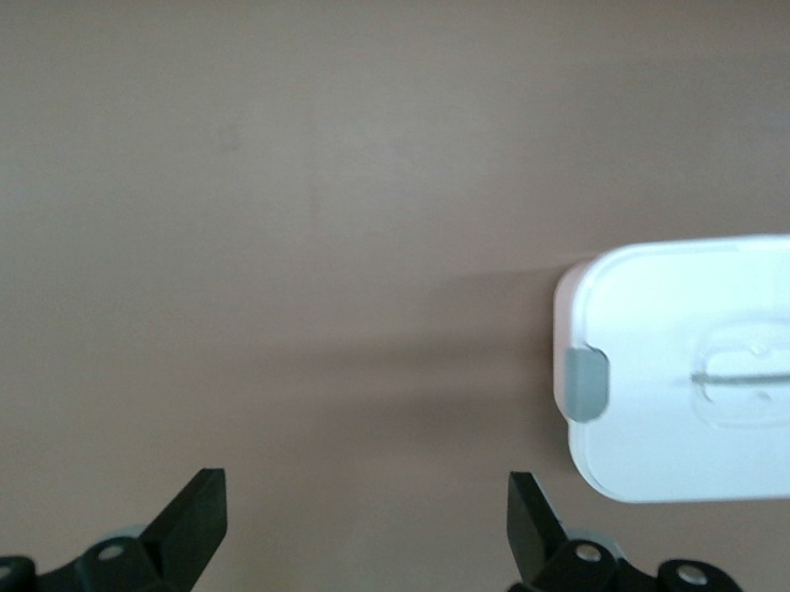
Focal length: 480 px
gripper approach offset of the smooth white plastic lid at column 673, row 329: 9.9 inches.
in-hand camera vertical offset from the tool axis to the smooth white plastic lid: Up: 0.6 inches.
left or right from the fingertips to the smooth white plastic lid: Right.
